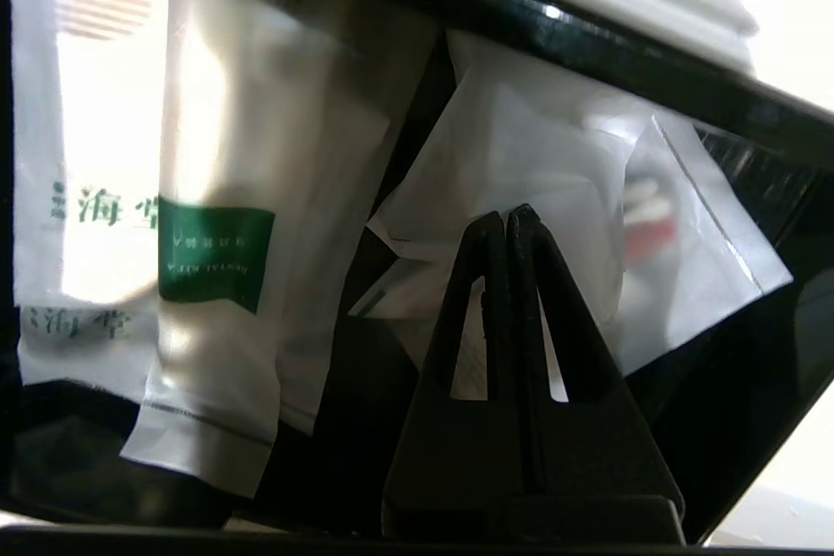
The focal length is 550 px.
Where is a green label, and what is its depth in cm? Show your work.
Position in the image: (213, 237)
Endpoints: (159, 247), (265, 262)
Apparent size = sqrt((265 - 159)**2 + (262 - 247)**2) = 107 px
True size ~ 2.4 cm
Distance = focal length * true size / apparent size = 550 * 2.4 / 107 = 12.3 cm
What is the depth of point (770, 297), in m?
0.15
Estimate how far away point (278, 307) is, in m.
0.14
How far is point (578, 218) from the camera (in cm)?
13.6
